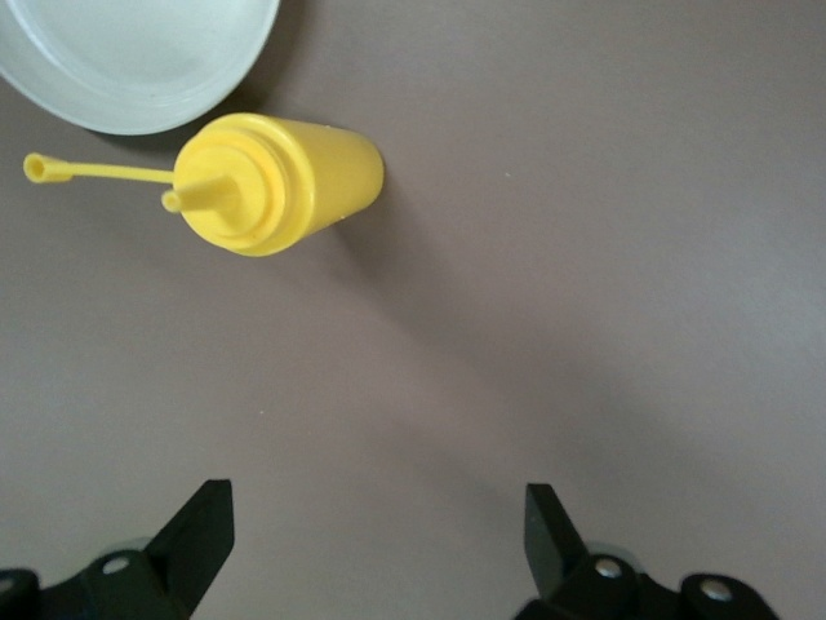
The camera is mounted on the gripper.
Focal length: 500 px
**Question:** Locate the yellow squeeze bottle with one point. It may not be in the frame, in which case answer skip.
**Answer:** x=278, y=182

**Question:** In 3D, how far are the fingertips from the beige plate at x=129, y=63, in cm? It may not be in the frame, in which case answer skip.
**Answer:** 29cm

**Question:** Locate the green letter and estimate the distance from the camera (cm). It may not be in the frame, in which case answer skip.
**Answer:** skip

